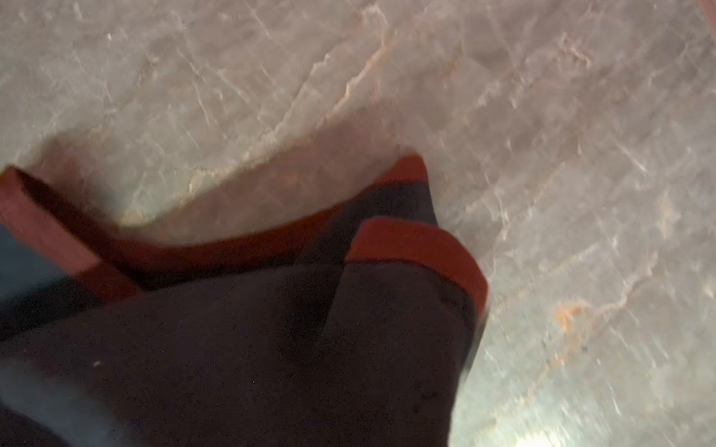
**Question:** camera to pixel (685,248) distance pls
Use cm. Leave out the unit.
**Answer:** 18.9

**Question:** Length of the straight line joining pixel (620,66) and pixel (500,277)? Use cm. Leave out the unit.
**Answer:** 13.4

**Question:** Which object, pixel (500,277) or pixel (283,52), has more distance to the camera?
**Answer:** pixel (283,52)

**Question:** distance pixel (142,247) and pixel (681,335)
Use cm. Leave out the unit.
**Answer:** 30.8

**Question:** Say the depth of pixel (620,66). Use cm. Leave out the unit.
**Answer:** 20.4

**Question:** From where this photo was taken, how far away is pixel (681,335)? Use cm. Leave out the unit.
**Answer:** 18.5

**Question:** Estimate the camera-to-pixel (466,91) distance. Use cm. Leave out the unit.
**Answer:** 21.7

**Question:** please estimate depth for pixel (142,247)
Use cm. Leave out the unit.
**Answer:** 23.8

